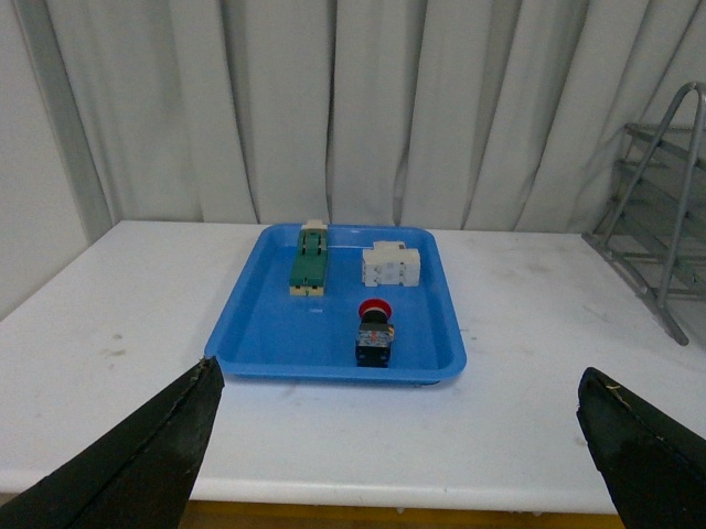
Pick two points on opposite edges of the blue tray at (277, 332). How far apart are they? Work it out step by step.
True size ≈ 26.2 cm
Edges: (230, 297), (453, 307)
Apparent size = √((453 − 230)² + (307 − 297)²) = 223 px
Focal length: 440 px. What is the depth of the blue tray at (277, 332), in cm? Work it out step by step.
Distance = focal length × true size / apparent size = 440 × 26.2 / 223 = 51.7 cm
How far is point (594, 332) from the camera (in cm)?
52.9
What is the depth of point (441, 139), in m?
0.654
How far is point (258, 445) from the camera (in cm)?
38.6
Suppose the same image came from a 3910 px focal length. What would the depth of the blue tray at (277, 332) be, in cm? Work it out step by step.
Distance = focal length × true size / apparent size = 3910 × 26.2 / 223 = 459.4 cm
